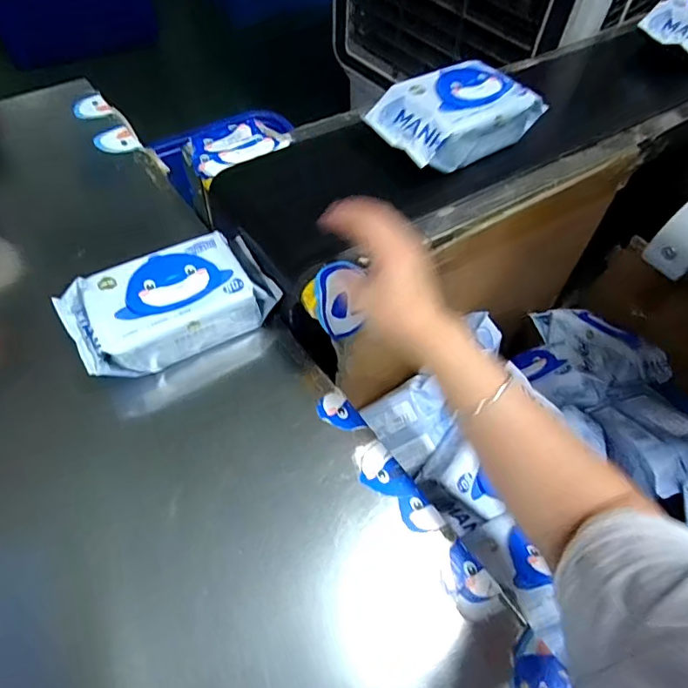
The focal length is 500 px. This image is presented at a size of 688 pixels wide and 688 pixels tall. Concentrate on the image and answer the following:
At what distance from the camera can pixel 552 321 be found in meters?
0.886

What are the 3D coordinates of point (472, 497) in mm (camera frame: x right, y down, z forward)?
(145, 174, 568)

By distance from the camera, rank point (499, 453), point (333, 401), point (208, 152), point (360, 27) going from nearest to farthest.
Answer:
point (499, 453) < point (333, 401) < point (208, 152) < point (360, 27)

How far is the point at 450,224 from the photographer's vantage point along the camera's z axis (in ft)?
1.887

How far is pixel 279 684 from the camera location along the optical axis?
417 mm

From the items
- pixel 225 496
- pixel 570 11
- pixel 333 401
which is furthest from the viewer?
pixel 570 11

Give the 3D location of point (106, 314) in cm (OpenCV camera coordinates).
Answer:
(-23.8, -2.9, 50.3)

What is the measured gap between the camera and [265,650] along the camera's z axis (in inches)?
16.89

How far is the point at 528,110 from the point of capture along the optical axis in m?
0.650

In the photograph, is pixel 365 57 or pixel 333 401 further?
pixel 365 57

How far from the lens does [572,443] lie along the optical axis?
1.287ft

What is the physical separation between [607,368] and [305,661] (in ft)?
2.050

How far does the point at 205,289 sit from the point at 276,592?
1.005 feet

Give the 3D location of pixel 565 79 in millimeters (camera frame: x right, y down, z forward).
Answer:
(501, -598, 1135)

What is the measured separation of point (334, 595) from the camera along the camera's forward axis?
0.451 meters

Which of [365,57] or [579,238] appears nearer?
[579,238]

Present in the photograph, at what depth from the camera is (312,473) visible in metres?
0.503

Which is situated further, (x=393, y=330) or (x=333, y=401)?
(x=333, y=401)

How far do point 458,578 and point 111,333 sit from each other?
403 mm

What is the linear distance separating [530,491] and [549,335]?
566 millimetres

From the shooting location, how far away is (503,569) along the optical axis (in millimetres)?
507

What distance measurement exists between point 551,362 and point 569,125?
2.403 ft

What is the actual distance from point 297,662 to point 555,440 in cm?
28.5
